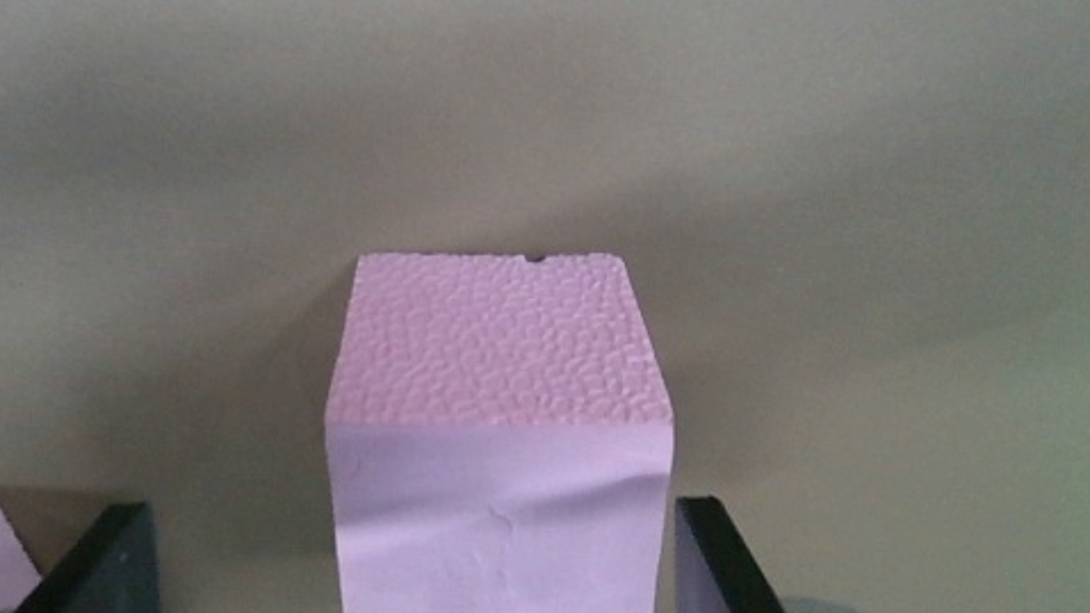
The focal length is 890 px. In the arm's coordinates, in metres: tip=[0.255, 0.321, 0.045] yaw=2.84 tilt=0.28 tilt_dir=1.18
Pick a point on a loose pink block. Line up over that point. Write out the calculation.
Loose pink block: at (502, 486)
Where the gripper would land: (417, 513)
Offset right in the picture ≈ 0.015 m
Offset up in the picture ≈ 0.015 m
Picture right, in the arm's axes = (cos(yaw), sin(yaw)) = (cos(2.84), sin(2.84)) = (-0.955, 0.297)
Picture up, in the arm's axes = (-sin(yaw), cos(yaw)) = (-0.297, -0.955)
Move = offset right * picture right + offset up * picture up = 0.015 * (-0.955, 0.297) + 0.015 * (-0.297, -0.955) = (-0.019, -0.010) m
Target = tip + move = (0.255, 0.321) + (-0.019, -0.010) = (0.236, 0.311) m
Length of the move = sqrt((-0.019)^2 + (-0.010)^2) = 0.021 m
Lined up before the move (within 0.02 m)? 0.021 >= 0.02, so no
